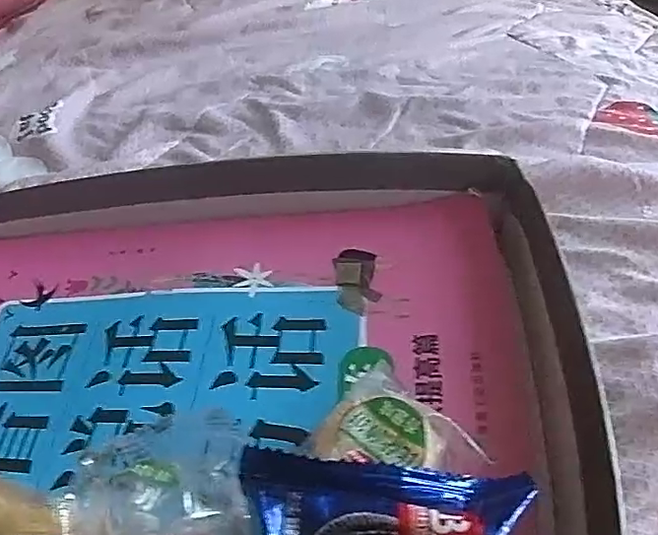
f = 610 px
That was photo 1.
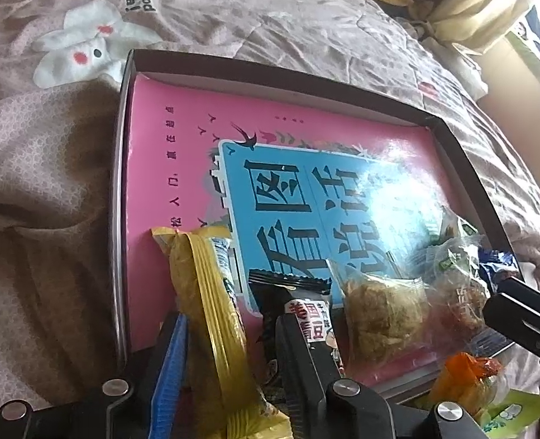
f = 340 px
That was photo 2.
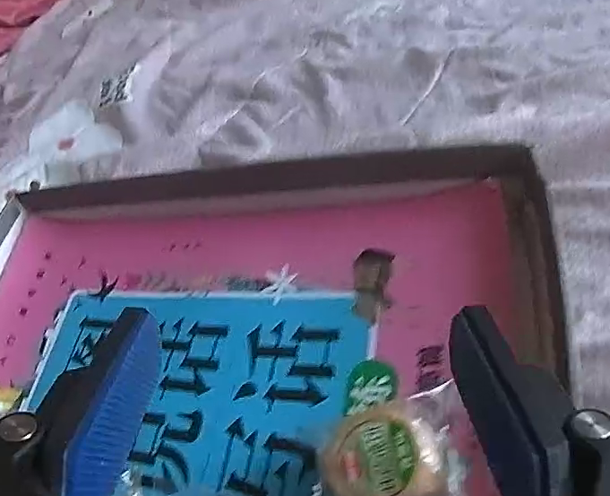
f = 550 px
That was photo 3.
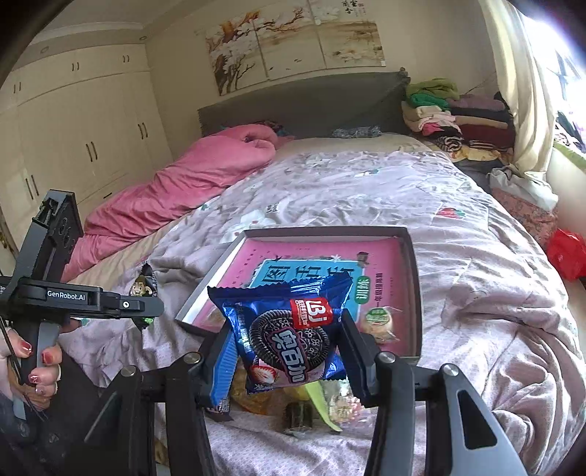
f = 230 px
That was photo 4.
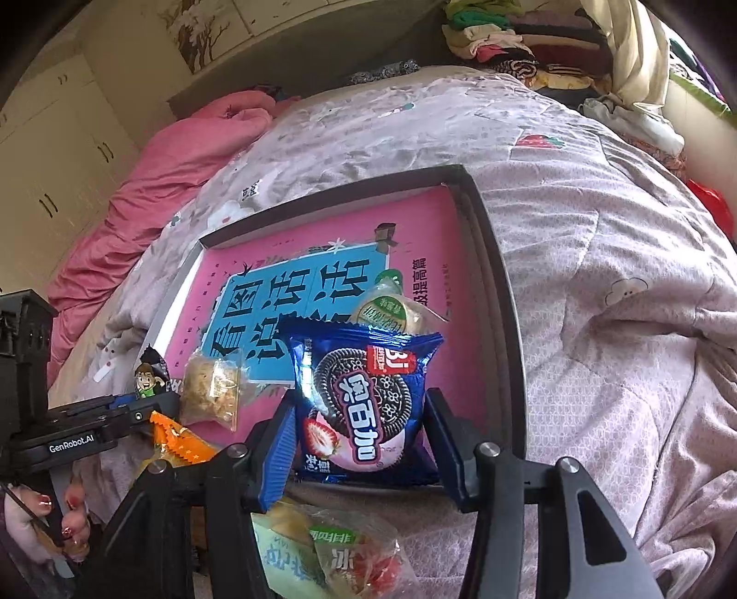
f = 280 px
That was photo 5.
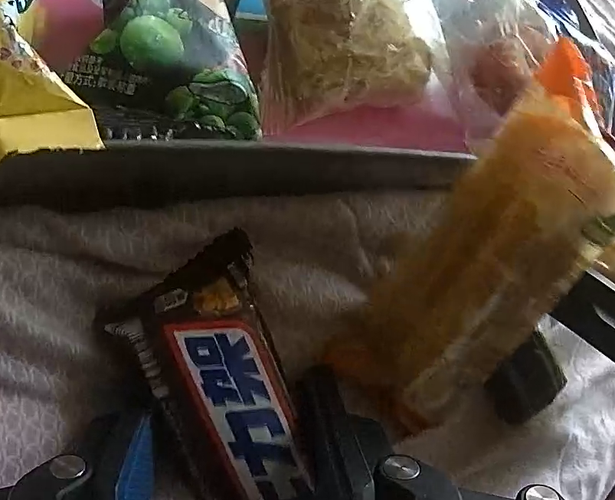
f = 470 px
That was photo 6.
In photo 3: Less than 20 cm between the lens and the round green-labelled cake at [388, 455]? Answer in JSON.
{"value": true}
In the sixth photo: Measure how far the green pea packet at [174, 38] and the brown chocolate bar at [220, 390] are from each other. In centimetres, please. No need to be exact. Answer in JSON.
{"value_cm": 7}
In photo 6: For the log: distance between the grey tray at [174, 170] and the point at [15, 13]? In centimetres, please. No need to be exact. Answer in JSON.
{"value_cm": 4}
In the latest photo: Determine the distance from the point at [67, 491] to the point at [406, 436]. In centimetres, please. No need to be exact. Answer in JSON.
{"value_cm": 9}
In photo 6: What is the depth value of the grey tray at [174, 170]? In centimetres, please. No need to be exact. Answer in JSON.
{"value_cm": 8}
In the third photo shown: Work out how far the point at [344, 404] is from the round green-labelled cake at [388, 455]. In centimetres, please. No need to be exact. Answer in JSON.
{"value_cm": 4}
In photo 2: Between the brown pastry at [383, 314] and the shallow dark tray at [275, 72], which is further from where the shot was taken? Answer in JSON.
{"value": "shallow dark tray"}
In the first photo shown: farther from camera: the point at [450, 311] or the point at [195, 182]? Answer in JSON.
{"value": "point at [195, 182]"}
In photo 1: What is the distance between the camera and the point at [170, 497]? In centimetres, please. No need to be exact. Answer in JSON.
{"value_cm": 13}
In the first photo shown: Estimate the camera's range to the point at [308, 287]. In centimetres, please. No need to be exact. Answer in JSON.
{"value_cm": 25}
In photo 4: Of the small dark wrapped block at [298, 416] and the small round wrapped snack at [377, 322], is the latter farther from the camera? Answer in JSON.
{"value": true}
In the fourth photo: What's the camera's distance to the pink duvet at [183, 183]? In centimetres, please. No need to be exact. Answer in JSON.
{"value_cm": 74}
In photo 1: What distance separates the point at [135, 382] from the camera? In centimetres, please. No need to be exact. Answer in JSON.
{"value_cm": 21}
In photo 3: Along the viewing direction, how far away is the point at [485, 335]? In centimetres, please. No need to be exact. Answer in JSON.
{"value_cm": 10}
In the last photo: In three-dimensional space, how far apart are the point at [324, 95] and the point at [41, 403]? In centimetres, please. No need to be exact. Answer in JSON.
{"value_cm": 10}
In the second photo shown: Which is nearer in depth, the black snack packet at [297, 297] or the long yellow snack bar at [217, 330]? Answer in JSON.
{"value": "long yellow snack bar"}
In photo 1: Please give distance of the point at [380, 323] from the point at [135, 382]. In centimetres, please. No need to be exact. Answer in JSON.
{"value_cm": 10}
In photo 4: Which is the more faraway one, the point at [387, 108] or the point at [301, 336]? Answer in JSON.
{"value": "point at [387, 108]"}
